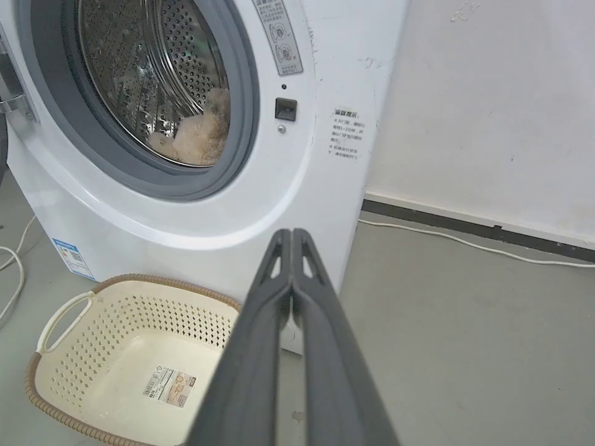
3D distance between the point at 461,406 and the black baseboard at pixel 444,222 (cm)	50
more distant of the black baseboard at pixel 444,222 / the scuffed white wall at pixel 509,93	black baseboard
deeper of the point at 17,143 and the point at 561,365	point at 561,365
